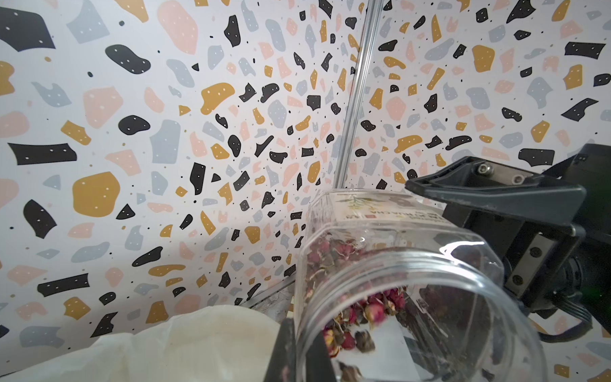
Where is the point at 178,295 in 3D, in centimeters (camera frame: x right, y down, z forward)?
(-27.2, 21.0, 47.6)

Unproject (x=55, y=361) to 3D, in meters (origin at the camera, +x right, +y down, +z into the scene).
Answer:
(-0.169, 0.108, 0.147)

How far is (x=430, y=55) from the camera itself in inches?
23.67

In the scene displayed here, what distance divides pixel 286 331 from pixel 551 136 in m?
0.669

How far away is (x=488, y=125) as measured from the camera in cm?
54.0

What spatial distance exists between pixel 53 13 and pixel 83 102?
0.281 ft

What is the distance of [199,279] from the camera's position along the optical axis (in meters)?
0.505

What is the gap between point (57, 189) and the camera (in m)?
0.293

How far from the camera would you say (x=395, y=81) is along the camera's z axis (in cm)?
65.8

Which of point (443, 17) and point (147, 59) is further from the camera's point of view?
point (443, 17)

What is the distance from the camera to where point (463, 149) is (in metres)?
0.575

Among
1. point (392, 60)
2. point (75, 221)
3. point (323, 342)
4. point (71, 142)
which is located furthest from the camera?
point (392, 60)

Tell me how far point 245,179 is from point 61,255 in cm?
31.5

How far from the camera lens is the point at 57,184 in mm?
292

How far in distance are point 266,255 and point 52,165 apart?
1.549 feet

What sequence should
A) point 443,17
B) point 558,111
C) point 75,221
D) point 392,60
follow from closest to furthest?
point 75,221 → point 558,111 → point 443,17 → point 392,60

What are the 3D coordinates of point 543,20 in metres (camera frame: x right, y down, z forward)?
(0.480, -0.322, 0.479)

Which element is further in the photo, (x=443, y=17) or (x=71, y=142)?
(x=443, y=17)

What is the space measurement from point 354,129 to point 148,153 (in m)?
0.572

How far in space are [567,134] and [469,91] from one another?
0.200 metres

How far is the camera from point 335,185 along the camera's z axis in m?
0.806

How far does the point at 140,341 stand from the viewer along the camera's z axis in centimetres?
17.8

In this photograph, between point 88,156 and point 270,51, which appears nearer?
point 88,156
